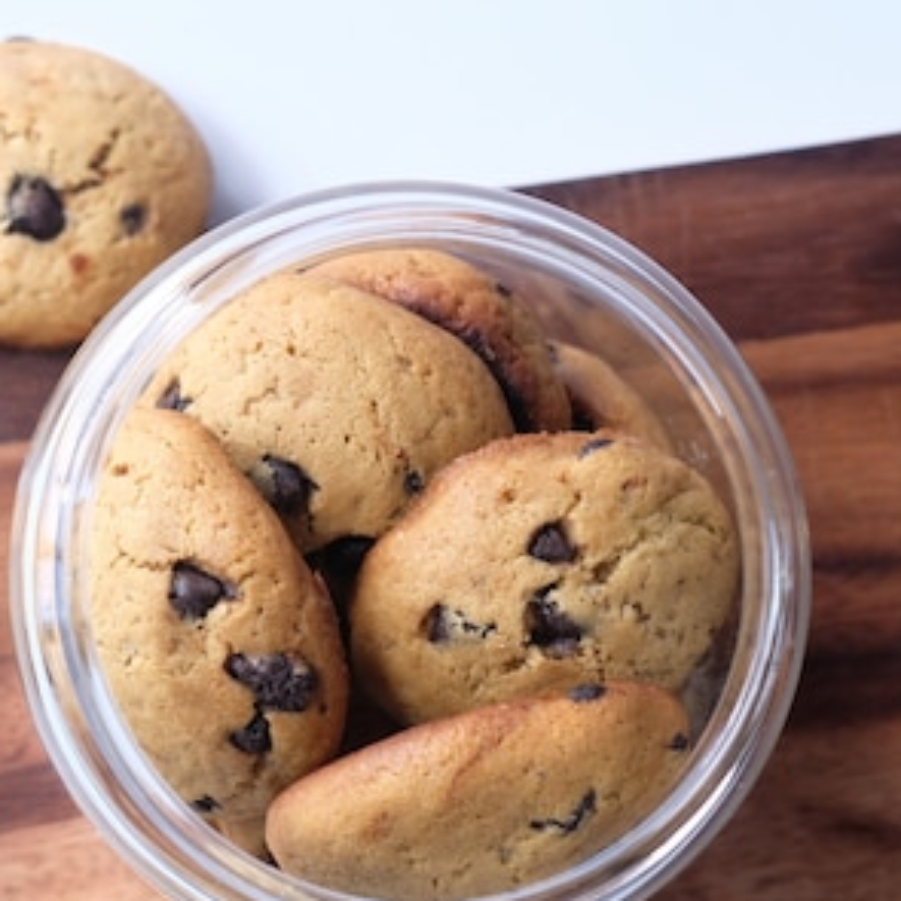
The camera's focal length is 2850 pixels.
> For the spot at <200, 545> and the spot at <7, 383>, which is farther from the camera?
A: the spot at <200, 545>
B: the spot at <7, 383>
B
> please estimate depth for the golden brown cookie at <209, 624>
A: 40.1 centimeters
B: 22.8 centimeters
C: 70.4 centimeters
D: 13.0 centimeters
A
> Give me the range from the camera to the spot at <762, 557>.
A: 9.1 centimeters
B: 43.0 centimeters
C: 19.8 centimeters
B
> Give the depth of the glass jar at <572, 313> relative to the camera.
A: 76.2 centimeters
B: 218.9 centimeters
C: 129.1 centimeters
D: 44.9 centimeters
D
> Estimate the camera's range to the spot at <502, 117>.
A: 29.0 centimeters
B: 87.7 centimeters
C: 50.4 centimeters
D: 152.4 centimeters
C
